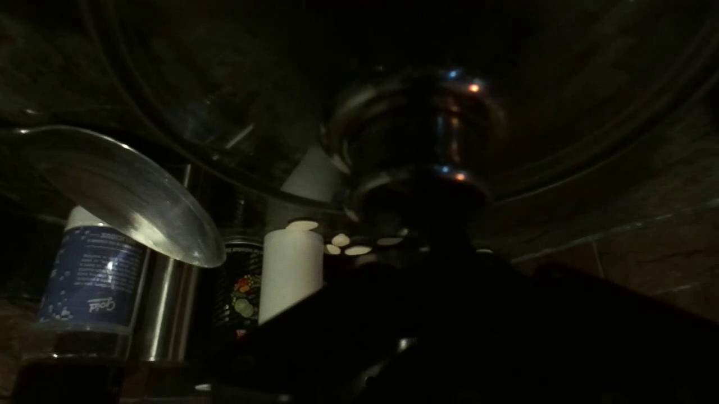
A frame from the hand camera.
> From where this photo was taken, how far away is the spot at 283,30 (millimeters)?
Looks like 129 millimeters.
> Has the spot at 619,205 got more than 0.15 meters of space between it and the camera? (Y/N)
Y.
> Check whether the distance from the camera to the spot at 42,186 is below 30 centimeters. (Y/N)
Y.
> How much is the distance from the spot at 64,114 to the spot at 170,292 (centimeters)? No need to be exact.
I'd say 11 centimeters.
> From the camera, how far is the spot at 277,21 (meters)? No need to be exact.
It's roughly 0.13 meters from the lens.
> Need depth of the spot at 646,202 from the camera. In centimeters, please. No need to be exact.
About 26 centimeters.
